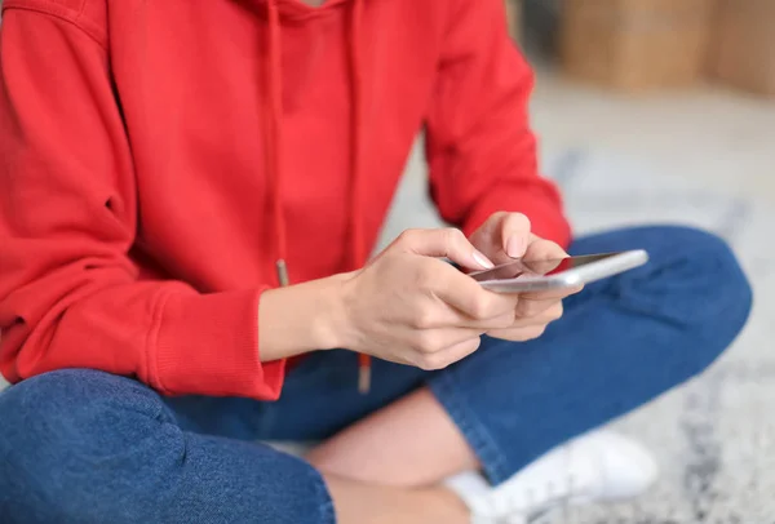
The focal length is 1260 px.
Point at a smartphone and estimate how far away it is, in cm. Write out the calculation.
Position in the image: (558, 271)
Opposite edges: (474, 279), (647, 260)
Apparent span = sqrt((647 - 474)^2 + (279 - 260)^2) = 174 px
Actual span ≈ 11.1 cm
Depth = focal length * actual span / apparent span = 1260 * 11.1 / 174 = 80.4 cm
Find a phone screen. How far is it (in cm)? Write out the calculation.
Position in the image: (537, 267)
Opposite edges: (472, 276), (618, 253)
Apparent span = sqrt((618 - 472)^2 + (276 - 253)^2) = 148 px
Actual span ≈ 9.9 cm
Depth = focal length * actual span / apparent span = 1260 * 9.9 / 148 = 84.3 cm
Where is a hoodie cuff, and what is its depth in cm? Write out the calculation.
Position in the image: (211, 347)
Opposite edges: (154, 325), (283, 376)
Apparent span = sqrt((283 - 154)^2 + (376 - 325)^2) = 139 px
Actual span ≈ 9.6 cm
Depth = focal length * actual span / apparent span = 1260 * 9.6 / 139 = 87.0 cm
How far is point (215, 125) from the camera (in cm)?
96.4
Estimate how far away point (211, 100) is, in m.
0.957
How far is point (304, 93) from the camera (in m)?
1.002
